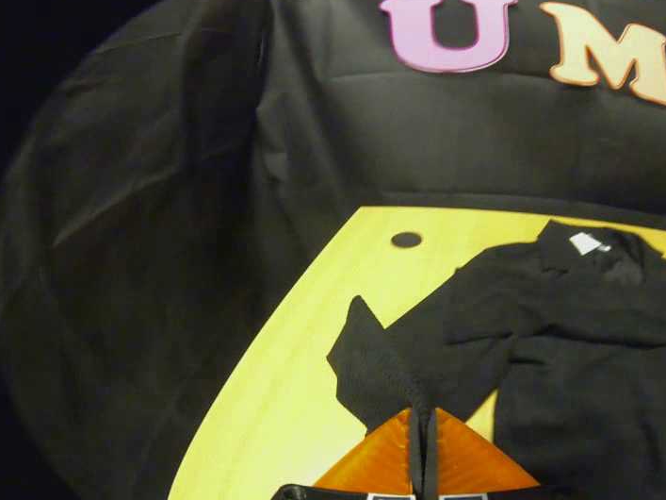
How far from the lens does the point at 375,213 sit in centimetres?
57.0

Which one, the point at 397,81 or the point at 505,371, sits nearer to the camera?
the point at 505,371

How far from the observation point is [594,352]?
0.582 feet

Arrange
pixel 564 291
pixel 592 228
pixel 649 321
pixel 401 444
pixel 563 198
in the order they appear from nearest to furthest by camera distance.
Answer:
1. pixel 401 444
2. pixel 649 321
3. pixel 564 291
4. pixel 592 228
5. pixel 563 198

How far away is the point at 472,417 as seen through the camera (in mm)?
182

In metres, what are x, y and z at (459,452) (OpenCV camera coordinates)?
(0.041, 0.086, 0.080)

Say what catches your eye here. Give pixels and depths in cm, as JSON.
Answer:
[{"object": "yellow desk", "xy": [277, 412], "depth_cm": 23.2}, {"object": "black garment", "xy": [616, 385], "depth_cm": 14.1}]

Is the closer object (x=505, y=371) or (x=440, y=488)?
(x=440, y=488)

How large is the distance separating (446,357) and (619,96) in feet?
2.380

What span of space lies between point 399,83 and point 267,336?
2.116 ft

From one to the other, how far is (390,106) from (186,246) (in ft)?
1.812

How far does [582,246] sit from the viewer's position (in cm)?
31.8

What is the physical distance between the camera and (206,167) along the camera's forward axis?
1.839 feet

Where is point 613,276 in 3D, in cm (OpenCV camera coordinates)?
(34.6, 2.8, 25.1)

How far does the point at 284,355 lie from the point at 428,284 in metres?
0.192

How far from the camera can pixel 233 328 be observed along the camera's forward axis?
0.607m

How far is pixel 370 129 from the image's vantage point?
2.240 feet

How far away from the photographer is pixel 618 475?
73mm
